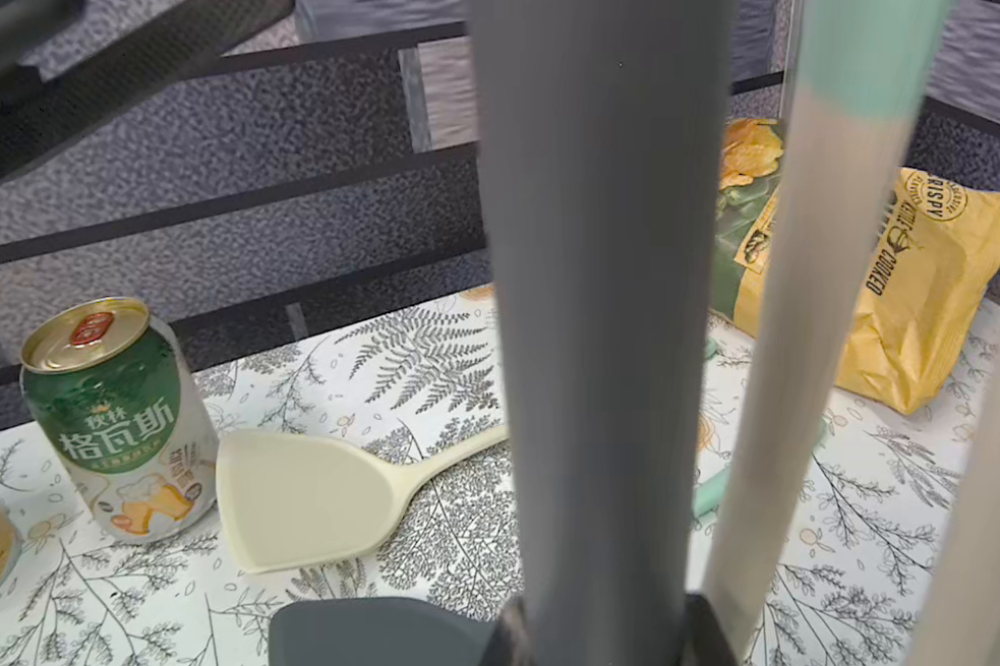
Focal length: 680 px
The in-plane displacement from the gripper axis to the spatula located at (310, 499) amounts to 151 mm left and 184 mm down.
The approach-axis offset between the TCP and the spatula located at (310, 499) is 201 mm.
